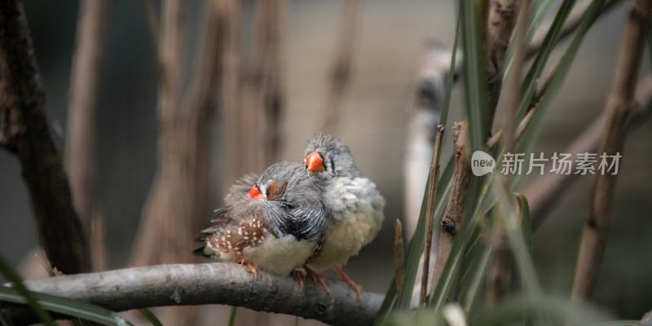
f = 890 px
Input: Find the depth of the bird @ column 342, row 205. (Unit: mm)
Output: 513mm.
